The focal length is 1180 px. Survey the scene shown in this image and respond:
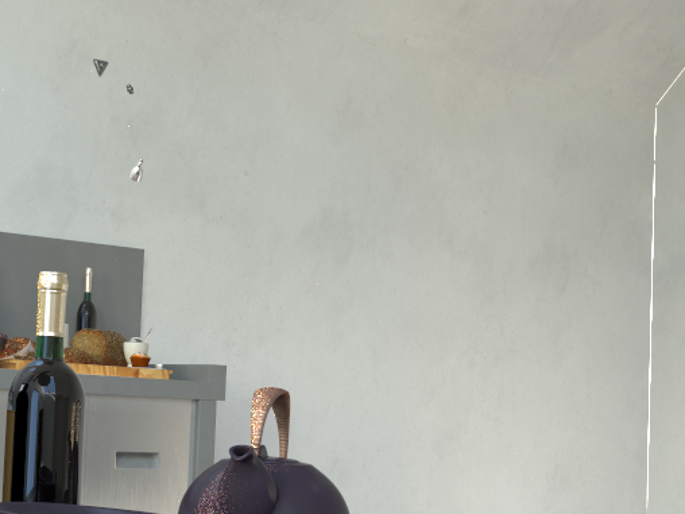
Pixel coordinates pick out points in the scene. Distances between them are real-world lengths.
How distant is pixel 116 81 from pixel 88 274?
656 mm

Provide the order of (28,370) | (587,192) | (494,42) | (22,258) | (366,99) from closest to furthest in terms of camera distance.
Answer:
1. (28,370)
2. (22,258)
3. (366,99)
4. (494,42)
5. (587,192)

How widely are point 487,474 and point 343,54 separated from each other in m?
1.67

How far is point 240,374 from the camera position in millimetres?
3985

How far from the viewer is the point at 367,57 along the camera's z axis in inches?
174

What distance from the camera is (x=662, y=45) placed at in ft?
16.6

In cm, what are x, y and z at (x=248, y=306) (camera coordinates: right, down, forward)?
(-32, 17, 403)

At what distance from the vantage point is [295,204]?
13.7 feet

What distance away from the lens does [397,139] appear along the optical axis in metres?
4.47

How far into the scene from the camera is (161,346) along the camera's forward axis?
3.81m

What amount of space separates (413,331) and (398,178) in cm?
57

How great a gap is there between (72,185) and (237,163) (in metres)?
0.63

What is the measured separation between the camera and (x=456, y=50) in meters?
4.65

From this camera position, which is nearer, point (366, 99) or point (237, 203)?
point (237, 203)

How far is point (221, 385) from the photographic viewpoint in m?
3.28

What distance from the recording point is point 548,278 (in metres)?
4.87

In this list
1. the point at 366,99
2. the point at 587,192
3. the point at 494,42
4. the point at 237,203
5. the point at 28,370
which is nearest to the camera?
the point at 28,370

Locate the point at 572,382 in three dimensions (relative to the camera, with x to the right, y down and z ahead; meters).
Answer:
(0.91, 0.51, 4.90)

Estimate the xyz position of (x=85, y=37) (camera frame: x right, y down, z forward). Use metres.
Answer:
(-0.81, -0.70, 3.75)

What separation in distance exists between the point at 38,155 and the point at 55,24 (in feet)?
1.39

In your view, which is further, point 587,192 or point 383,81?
point 587,192

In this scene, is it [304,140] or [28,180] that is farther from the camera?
[304,140]

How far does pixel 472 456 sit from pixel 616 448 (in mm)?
781
